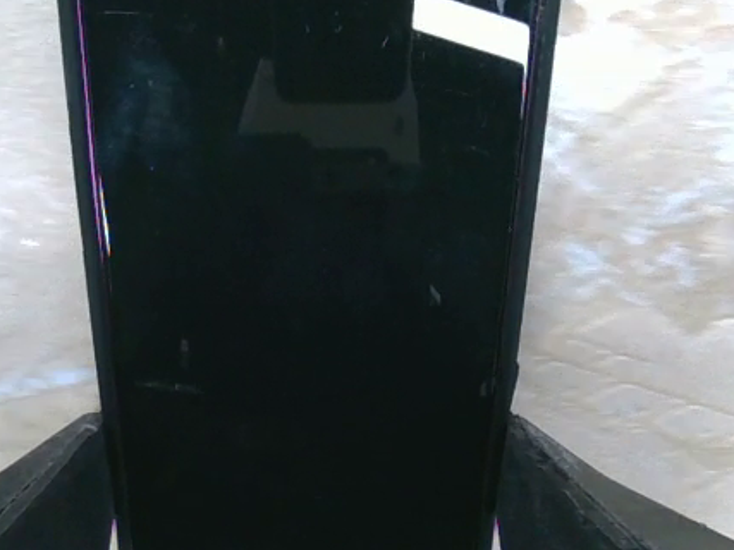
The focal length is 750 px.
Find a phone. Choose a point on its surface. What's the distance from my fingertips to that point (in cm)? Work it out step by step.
Where the fingertips would meet: pixel (304, 476), depth ≈ 14.8 cm
Phone: pixel (308, 59), depth ≈ 11.4 cm
Forward = object depth − fingertip depth = 11.4 − 14.8 = -3.4 cm
Right of the fingertips ≈ 0.1 cm
Down from the fingertips ≈ -7.0 cm
Distance = √(forward² + right² + down²) = √((-3.4)² + 0.1² + (-7.0)²) = 7.8 cm
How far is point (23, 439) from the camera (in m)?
0.15
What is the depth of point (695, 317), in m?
0.15
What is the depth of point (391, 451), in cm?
13.9
